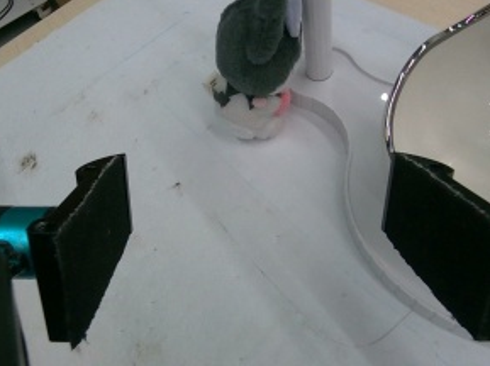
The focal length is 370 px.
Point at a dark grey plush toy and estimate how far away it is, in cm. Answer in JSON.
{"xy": [260, 22], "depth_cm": 18.5}
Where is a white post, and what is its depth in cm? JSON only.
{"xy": [317, 56], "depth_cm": 27.3}
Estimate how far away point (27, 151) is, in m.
0.348
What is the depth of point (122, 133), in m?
0.329
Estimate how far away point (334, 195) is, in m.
0.245
